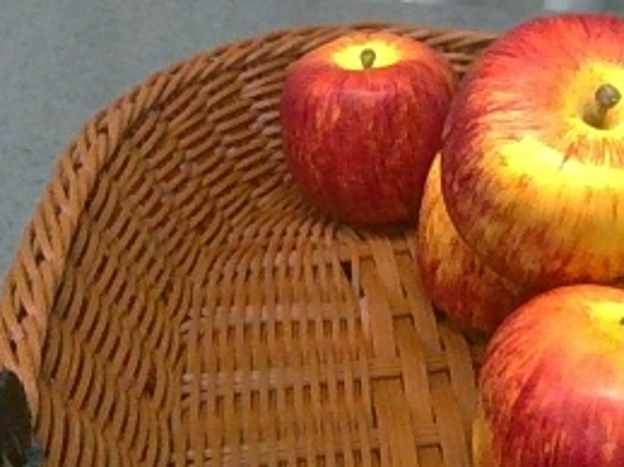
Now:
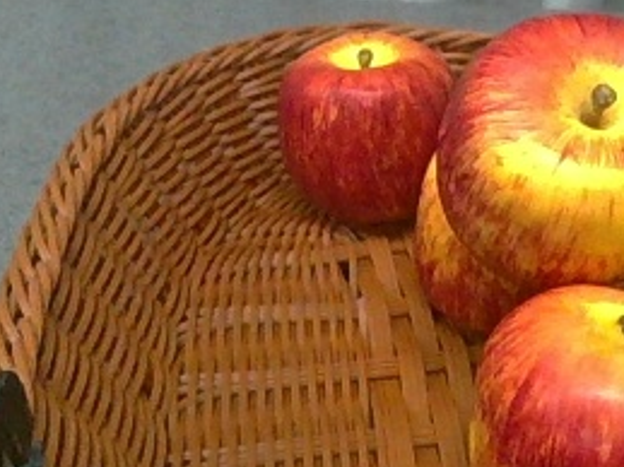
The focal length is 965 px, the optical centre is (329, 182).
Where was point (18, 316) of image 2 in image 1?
[22, 315]
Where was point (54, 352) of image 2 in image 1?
[58, 351]
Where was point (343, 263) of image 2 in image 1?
[345, 263]
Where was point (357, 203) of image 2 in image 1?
[360, 203]
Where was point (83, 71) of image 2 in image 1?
[85, 70]
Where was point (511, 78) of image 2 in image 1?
[515, 78]
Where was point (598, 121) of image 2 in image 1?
[602, 121]
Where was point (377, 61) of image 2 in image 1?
[379, 61]
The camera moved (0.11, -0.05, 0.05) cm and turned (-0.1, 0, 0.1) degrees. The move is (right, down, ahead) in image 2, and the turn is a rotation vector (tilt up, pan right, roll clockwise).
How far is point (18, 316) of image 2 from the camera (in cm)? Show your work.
Match in image 1: (22, 315)
Lens distortion: small
Corrected for the turn = (22, 315) rotated by (0.1, 0, -0.1) degrees = (22, 314)
Disparity in x = 22 − 18 = 4 px, too small to triangulate
Depth ≈ 24.5 cm
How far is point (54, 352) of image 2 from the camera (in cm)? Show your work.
Match in image 1: (58, 351)
Lens distortion: small
Corrected for the turn = (58, 351) rotated by (0.1, 0, -0.1) degrees = (58, 350)
Disparity in x = 58 − 54 = 4 px, too small to triangulate
Depth ≈ 24.3 cm
